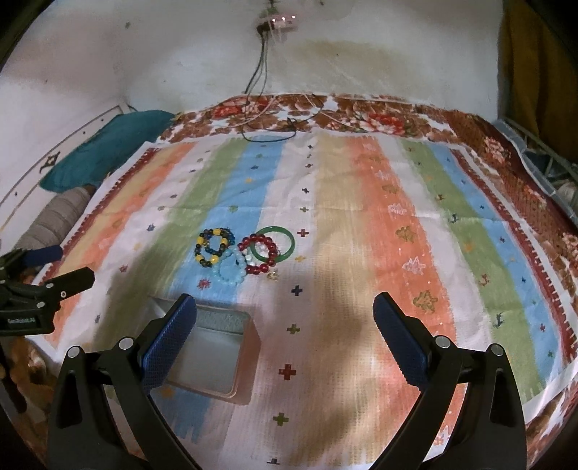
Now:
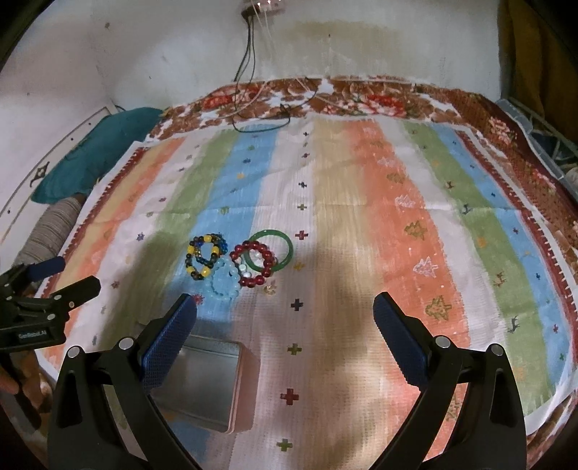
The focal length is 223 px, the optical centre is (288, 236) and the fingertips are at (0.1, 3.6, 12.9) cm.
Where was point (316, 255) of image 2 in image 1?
[315, 249]
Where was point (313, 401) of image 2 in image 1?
[309, 377]
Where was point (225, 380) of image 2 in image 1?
[227, 356]
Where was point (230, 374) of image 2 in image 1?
[232, 350]
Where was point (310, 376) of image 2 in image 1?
[307, 354]
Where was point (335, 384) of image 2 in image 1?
[331, 362]
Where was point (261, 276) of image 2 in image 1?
[265, 265]
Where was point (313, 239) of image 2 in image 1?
[313, 237]
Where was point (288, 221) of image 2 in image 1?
[291, 220]
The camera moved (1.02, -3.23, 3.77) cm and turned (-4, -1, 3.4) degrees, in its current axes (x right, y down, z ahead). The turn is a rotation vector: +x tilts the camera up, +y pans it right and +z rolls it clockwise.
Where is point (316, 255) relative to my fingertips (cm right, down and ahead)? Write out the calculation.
Same point in image 1: (315, 249)
Lens distortion: small
Without the rotation = (315, 249) rotated by (4, 1, -3.4) degrees = (319, 232)
Shift in y = 232 - 255 = -23 px
Pixels from centre = 232 - 236 = -4 px
Depth = (focal length * move down - pixels from centre * move ahead) / shift = (223 * (-3.23) - (-4) * 3.77) / (-23) = (-720.29 - (-15.08)) / (-23) = -705.21 / (-23) = 30.7 cm
Right of the camera = (x - centre x) * depth / focal length = (316 - 288) * 30.7 / 223 = 3.9 cm
Down from the camera = (y - centre y) * depth / focal length = (255 - 236) * 30.7 / 223 = 2.6 cm
From the fingertips = (right, down, depth) - fingertips = (3.9, 2.6, 30.7) - (0.1, 3.6, 12.9) = (3.8, -1.0, 17.8) cm
Would closing now pinch that exact spot? no
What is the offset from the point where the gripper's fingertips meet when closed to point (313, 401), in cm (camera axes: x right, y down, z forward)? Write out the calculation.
Same point in image 1: (309, 377)
Lens distortion: too large to triangulate
Estimated depth: about 18.6 cm
Right of the camera: about 2.6 cm
Down from the camera: about 17.4 cm
From the fingertips = (right, down, depth) - fingertips = (2.6, 17.4, 18.6) - (0.1, 3.6, 12.9) = (2.5, 13.8, 5.7) cm
Would closing now pinch that exact spot? no
